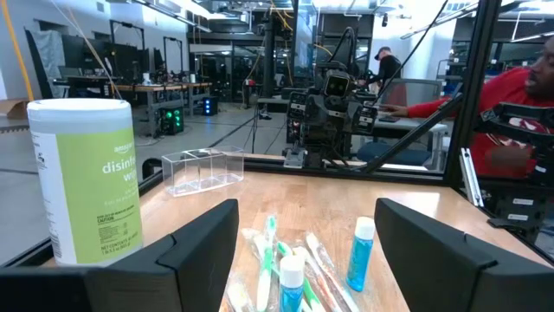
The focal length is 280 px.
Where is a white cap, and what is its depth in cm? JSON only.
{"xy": [291, 278], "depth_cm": 24.9}
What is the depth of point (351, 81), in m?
0.582
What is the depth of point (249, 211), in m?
0.541
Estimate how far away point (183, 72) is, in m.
5.192
